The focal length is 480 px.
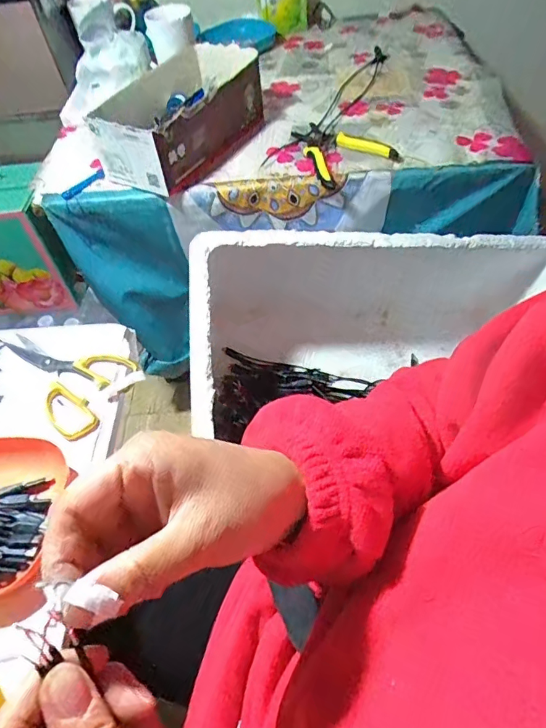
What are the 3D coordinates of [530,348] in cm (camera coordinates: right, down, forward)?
(13.2, -0.8, 24.6)

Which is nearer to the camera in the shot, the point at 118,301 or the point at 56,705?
the point at 56,705

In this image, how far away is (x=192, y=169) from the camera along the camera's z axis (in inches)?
26.04

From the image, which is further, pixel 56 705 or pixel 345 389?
pixel 345 389

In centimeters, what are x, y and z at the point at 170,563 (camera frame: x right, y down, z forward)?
(-4.2, 8.2, 19.8)

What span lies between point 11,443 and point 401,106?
69.6 centimetres

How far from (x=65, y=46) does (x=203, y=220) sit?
40.3 cm

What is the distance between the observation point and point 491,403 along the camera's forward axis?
264 mm

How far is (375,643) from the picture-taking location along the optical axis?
0.242m

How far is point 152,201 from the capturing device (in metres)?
0.680

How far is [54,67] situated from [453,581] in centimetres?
96.7

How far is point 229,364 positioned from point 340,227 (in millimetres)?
268

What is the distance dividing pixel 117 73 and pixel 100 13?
9.4cm

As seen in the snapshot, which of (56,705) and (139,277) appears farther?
(139,277)

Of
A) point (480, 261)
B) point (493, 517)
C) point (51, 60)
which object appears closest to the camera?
point (493, 517)

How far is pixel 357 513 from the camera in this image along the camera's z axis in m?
0.241

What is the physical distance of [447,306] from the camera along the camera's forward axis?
2.407ft

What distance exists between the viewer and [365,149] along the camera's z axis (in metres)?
0.678

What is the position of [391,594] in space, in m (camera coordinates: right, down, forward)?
(0.062, 0.119, 0.249)

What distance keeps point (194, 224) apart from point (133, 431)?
520 millimetres

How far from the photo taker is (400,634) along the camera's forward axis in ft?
0.770

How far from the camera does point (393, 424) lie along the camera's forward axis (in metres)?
0.303

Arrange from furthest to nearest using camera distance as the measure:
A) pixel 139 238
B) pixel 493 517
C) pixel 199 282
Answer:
pixel 139 238
pixel 199 282
pixel 493 517
